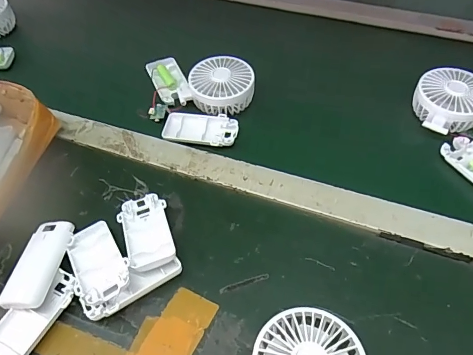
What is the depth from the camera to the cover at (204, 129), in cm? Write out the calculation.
Opposite edges: (163, 128), (238, 131)
Real size parallel to the image plane ≈ 10.0 cm
Size in the image = sqrt((238 - 163)^2 + (131 - 128)^2) = 75 px
Focal length ≈ 390 px
Depth = focal length * real size / size in the image = 390 * 10.0 / 75 = 52.0 cm
